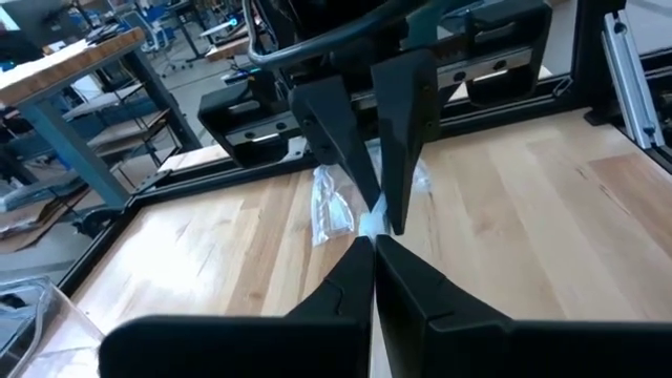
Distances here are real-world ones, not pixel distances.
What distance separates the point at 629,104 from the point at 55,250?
2.909 metres

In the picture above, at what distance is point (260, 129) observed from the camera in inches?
7.64

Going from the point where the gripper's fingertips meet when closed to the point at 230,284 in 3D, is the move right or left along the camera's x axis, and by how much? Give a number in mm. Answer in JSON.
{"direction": "left", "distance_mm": 134}

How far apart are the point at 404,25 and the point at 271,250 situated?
12.26 inches

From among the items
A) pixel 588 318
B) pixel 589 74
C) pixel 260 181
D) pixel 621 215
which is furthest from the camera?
pixel 260 181

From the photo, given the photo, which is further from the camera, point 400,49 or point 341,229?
point 341,229

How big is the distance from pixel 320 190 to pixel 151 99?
1.512 m

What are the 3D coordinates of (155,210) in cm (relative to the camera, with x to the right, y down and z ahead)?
(-31.8, 3.3, 59.1)

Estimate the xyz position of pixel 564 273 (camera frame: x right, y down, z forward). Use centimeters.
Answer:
(18.7, 6.8, 27.9)

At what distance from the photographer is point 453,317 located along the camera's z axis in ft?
0.189

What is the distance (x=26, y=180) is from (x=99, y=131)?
825 mm

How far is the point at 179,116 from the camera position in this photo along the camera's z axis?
1712 millimetres

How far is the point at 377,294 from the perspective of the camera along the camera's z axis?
0.298ft

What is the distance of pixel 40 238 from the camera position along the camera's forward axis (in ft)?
5.077

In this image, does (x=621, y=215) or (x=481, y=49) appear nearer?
(x=481, y=49)

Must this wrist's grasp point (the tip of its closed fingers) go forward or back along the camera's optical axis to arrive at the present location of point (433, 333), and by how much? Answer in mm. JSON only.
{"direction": "back", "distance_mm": 54}

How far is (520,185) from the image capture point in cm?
37.1

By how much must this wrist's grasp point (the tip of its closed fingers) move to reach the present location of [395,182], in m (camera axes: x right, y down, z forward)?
(0.014, -0.023, 0.036)

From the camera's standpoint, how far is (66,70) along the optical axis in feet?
3.766

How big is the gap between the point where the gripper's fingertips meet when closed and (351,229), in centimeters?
28.7

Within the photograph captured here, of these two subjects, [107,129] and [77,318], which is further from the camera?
[107,129]

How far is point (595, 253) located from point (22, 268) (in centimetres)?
290.5

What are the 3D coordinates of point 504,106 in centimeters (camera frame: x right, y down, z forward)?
(22.8, -11.6, 46.3)

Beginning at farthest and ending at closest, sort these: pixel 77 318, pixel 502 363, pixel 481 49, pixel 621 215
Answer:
pixel 77 318 > pixel 621 215 > pixel 481 49 > pixel 502 363

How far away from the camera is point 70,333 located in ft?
1.341

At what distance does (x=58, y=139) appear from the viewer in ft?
3.683

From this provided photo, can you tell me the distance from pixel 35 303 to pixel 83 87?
1.624 meters
